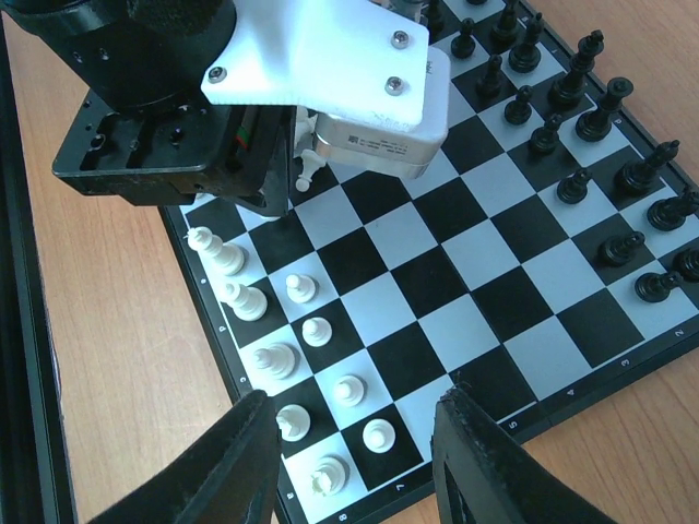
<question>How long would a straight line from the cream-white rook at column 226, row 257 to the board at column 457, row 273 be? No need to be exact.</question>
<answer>0.13 m.</answer>
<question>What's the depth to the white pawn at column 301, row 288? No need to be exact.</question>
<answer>0.24 m.</answer>
